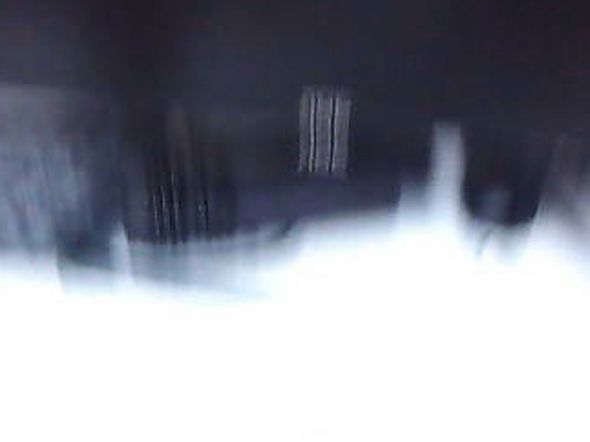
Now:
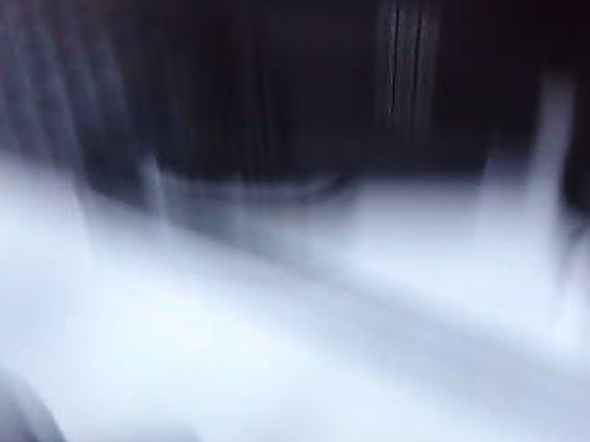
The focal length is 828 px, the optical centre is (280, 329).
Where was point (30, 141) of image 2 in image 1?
[13, 237]
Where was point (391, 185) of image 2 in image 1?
[326, 225]
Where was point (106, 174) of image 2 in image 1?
[84, 254]
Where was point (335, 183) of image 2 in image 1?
[281, 230]
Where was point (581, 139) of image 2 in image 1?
[471, 164]
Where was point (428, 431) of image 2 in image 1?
[395, 413]
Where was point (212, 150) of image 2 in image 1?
[172, 220]
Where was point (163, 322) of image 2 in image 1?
[157, 367]
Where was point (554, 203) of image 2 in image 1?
[460, 219]
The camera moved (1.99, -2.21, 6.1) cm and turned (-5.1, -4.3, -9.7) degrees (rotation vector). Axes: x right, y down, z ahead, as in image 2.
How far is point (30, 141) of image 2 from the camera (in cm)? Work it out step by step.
Match in image 1: (13, 237)
Lens distortion: small
Corrected for the turn = (13, 237) rotated by (5.1, 4.3, 9.7) degrees = (101, 126)
Disparity in x = 101 - 30 = 71 px
Pixels from centre = 101 - 280 = -179 px
Depth = (focal length * move right - pixels from centre * move ahead) / disparity = (828 * 1.99 - (-179) * 6.1) / 71 = (1647.72 - (-1091.9)) / 71 = 2739.62 / 71 = 38.6 cm
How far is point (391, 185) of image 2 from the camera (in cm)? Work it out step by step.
Match in image 1: (326, 225)
Lens distortion: small
Corrected for the turn = (326, 225) rotated by (5.1, 4.3, 9.7) degrees = (413, 163)
Disparity in x = 413 - 391 = 22 px
Pixels from centre = 413 - 280 = 133 px
Depth = (focal length * move right - pixels from centre * move ahead) / disparity = (828 * 1.99 - 133 * 6.1) / 22 = (1647.72 - 811.3) / 22 = 836.42 / 22 = 38.0 cm
